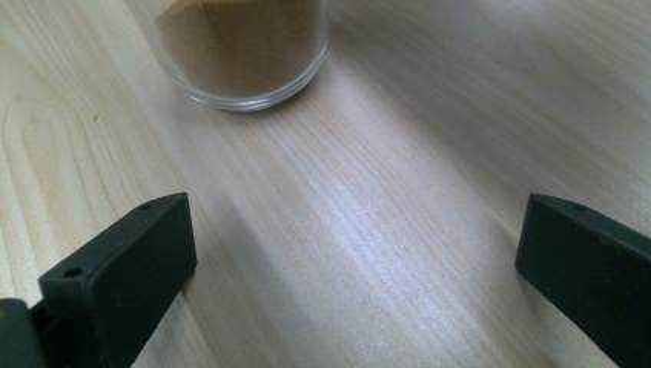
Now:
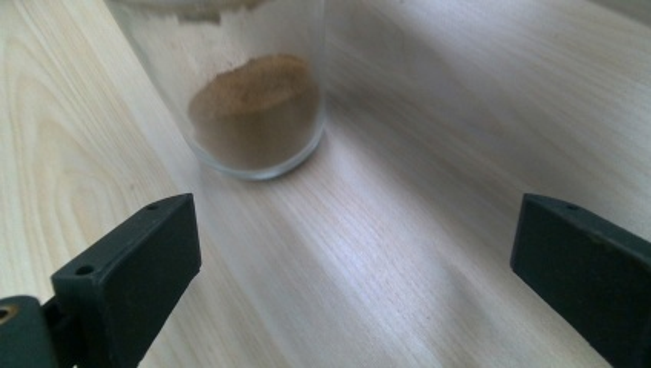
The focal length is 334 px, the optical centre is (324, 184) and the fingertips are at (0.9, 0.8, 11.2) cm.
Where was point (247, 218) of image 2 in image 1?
[231, 156]
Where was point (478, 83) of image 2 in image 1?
[507, 17]
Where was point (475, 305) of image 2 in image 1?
[498, 263]
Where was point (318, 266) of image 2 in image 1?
[312, 213]
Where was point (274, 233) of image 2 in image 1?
[261, 174]
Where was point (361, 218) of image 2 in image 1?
[366, 161]
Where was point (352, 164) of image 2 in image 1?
[357, 100]
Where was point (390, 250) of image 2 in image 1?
[399, 198]
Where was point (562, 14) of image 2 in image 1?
out of view
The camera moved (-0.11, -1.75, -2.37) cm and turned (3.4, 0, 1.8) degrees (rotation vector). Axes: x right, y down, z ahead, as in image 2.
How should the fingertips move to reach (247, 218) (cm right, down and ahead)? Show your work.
Same point in image 1: (231, 156)
Lens distortion: small
Corrected for the turn = (231, 156) rotated by (-3.4, 0, -1.8) degrees = (231, 179)
Disparity in y = 179 − 218 = -39 px
Pixels from centre = 179 − 184 = -5 px
Depth = (focal length × move down − pixels from centre × move ahead) / disparity = (334 × (-1.75) − (-5) × (-2.37)) / (-39) = (-584.5 − 11.85) / (-39) = -596.35 / (-39) = 15.3 cm
Right of the camera = (x − centre x) × depth / focal length = (247 − 324) × 15.3 / 334 = -3.5 cm
Down from the camera = (y − centre y) × depth / focal length = (218 − 184) × 15.3 / 334 = 1.6 cm
Offset = (right, down, depth) − fingertips = (-3.5, 1.6, 15.3) − (0.9, 0.8, 11.2) = (-4.4, 0.8, 4.1) cm
Between the fingers? no
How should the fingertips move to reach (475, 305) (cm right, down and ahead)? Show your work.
Same point in image 1: (498, 263)
Lens distortion: small
Corrected for the turn = (498, 263) rotated by (-3.4, 0, -1.8) degrees = (503, 279)
Disparity in x = 503 − 475 = 28 px
Pixels from centre = 503 − 324 = 179 px
Depth = (focal length × move right − pixels from centre × move ahead) / disparity = (334 × (-0.11) − 179 × (-2.37)) / 28 = (-36.74 − (-424.23)) / 28 = 387.49 / 28 = 13.8 cm
Right of the camera = (x − centre x) × depth / focal length = (475 − 324) × 13.8 / 334 = 6.2 cm
Down from the camera = (y − centre y) × depth / focal length = (305 − 184) × 13.8 / 334 = 5.0 cm
Offset = (right, down, depth) − fingertips = (6.2, 5.0, 13.8) − (0.9, 0.8, 11.2) = (5.3, 4.2, 2.6) cm
Between the fingers? no
